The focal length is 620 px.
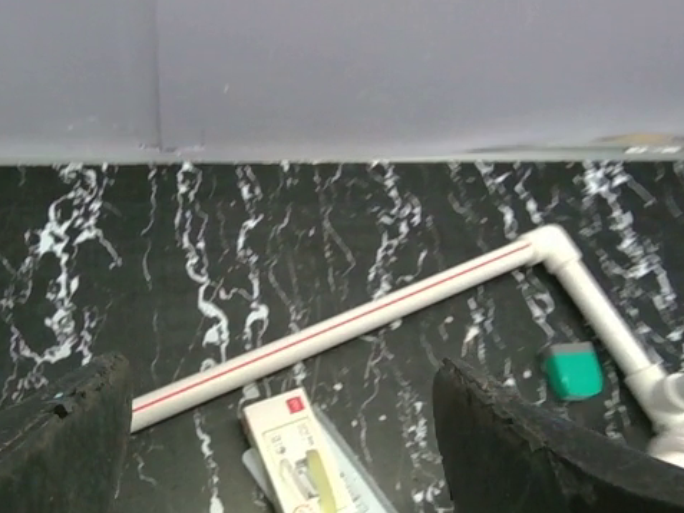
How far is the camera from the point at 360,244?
0.644 m

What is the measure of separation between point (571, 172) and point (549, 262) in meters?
0.150

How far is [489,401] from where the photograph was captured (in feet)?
0.366

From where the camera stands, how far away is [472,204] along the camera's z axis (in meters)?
0.700

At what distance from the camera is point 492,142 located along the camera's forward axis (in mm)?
738

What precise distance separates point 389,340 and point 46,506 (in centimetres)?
51.6

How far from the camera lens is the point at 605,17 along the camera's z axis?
62.0cm

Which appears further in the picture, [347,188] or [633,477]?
[347,188]

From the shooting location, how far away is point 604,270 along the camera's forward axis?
69.3 centimetres

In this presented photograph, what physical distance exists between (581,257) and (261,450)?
41.6 centimetres

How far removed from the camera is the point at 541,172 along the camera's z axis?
2.446 feet

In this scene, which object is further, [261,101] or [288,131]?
[288,131]

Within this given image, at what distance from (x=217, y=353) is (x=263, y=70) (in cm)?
26.4

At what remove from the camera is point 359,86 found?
2.052ft

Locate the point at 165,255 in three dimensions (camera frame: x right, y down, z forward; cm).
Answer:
(-17.1, -0.1, 59.1)

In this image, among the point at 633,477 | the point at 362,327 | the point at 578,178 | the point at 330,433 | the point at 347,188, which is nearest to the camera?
the point at 633,477

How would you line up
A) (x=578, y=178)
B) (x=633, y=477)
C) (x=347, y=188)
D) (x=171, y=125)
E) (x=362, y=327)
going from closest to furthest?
(x=633, y=477)
(x=362, y=327)
(x=171, y=125)
(x=347, y=188)
(x=578, y=178)

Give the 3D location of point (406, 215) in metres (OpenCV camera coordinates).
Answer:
(0.067, -0.043, 0.675)

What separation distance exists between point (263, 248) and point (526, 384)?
289 millimetres

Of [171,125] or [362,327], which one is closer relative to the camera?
[362,327]

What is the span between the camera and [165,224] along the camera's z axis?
1.994ft

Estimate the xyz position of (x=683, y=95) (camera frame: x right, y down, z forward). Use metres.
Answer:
(0.388, -0.183, 0.750)

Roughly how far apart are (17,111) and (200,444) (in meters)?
0.356
